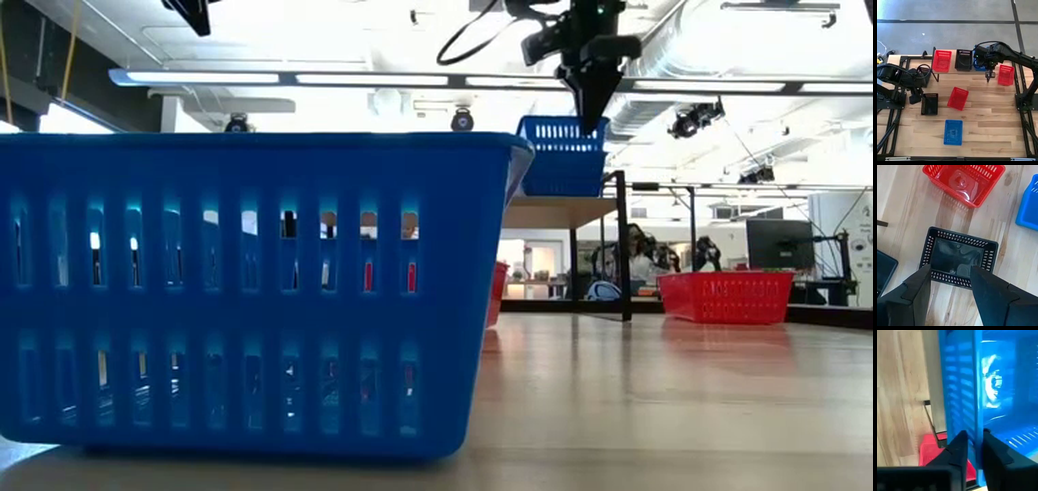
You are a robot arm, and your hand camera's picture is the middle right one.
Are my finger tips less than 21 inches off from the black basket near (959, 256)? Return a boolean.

True

